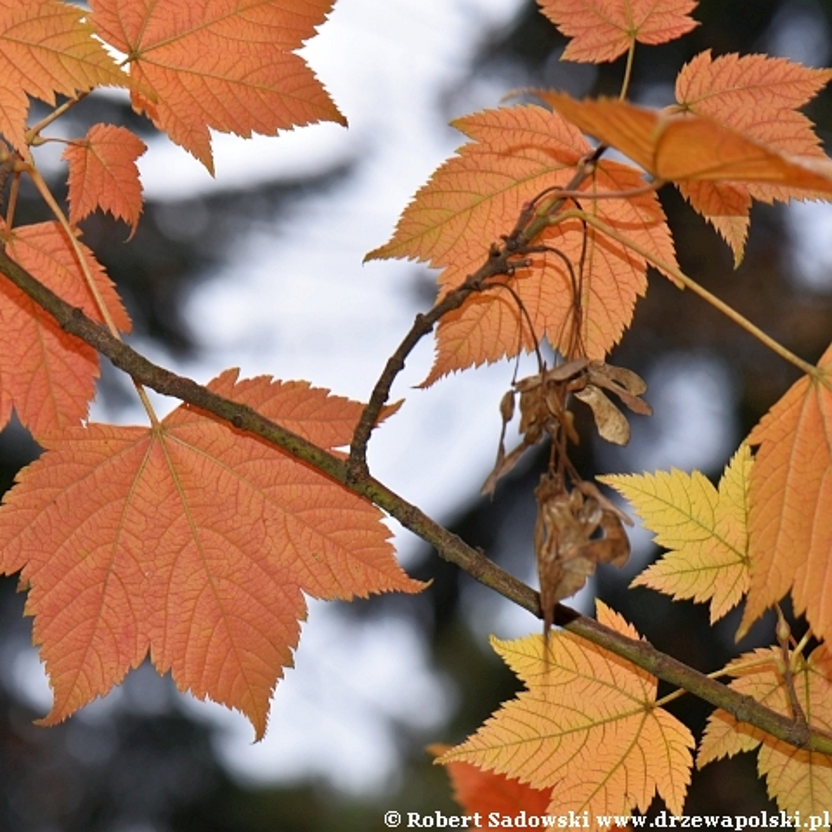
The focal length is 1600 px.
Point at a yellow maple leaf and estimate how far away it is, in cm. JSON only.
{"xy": [583, 728], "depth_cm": 44.7}
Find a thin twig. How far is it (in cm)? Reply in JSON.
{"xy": [451, 304], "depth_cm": 37.1}
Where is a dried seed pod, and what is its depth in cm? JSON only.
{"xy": [574, 539], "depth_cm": 37.5}
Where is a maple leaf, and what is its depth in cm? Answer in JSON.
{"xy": [186, 548], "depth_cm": 44.6}
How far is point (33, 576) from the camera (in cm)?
43.1
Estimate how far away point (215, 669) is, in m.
0.436
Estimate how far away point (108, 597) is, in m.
0.439
